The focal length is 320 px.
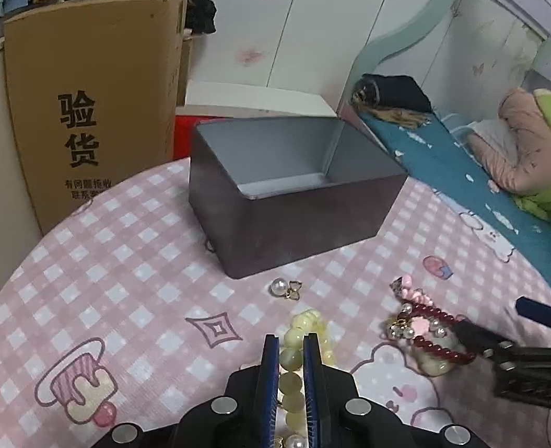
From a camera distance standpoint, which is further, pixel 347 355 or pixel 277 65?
pixel 277 65

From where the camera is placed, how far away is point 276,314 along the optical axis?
198 millimetres

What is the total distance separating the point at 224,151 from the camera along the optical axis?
0.251m

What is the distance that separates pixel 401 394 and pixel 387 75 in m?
1.637

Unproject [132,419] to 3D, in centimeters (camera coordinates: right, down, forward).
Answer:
(-7.5, 9.6, 13.1)

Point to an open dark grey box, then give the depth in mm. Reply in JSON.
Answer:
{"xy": [292, 190], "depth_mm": 181}

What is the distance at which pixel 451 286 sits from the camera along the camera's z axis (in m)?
0.250

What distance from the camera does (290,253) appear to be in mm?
223

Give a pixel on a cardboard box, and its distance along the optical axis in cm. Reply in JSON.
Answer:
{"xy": [93, 122], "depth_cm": 70.2}

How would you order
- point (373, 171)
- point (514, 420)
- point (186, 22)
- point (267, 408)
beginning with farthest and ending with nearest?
point (186, 22)
point (373, 171)
point (514, 420)
point (267, 408)

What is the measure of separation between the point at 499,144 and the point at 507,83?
68.2 cm

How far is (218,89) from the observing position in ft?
4.304

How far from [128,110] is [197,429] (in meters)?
0.804

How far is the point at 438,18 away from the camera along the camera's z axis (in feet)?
4.018

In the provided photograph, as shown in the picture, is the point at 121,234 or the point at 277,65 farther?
the point at 277,65

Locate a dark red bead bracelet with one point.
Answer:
[430, 343]

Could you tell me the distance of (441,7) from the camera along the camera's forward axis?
46.42 inches

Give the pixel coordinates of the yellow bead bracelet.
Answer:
(299, 362)

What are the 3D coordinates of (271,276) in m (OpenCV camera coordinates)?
(-0.003, 0.036, 0.220)

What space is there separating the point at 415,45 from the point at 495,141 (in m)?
0.622

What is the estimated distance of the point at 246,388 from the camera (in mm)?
86

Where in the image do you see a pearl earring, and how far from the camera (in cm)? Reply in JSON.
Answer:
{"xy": [284, 287], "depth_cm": 20.9}
